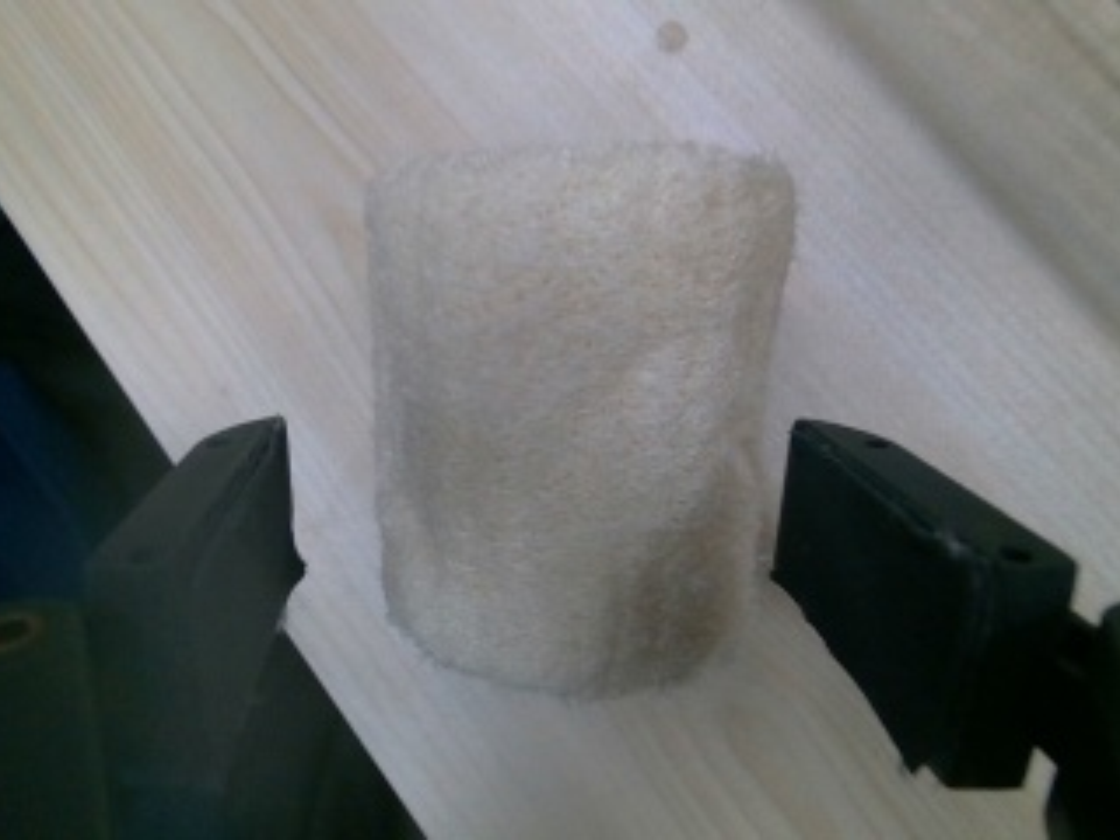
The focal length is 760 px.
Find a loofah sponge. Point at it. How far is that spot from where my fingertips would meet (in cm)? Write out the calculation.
Where the fingertips would meet: at (527, 478), depth ≈ 11.2 cm
Loofah sponge: at (579, 428), depth ≈ 10.0 cm
Ahead = object depth − fingertip depth = 10.0 − 11.2 = -1.2 cm
Right of the fingertips ≈ 0.6 cm
Down from the fingertips ≈ -0.7 cm
Total distance = √(ahead² + right² + down²) = √((-1.2)² + 0.6² + (-0.7)²) = 1.5 cm
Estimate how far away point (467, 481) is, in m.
0.10
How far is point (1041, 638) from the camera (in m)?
0.07
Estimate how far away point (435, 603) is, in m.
0.11
